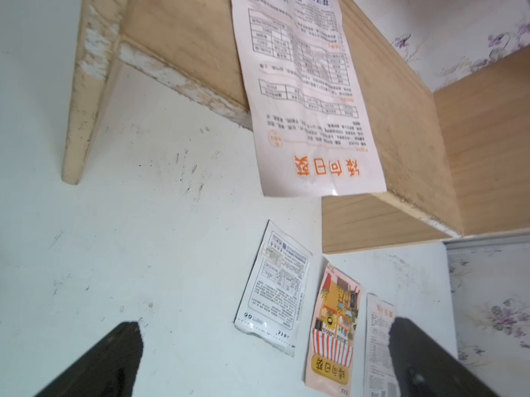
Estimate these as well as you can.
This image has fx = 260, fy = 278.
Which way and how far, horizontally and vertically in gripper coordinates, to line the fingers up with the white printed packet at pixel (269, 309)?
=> 5mm right / 220mm down.
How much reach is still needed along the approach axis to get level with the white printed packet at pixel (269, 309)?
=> Around 187mm.
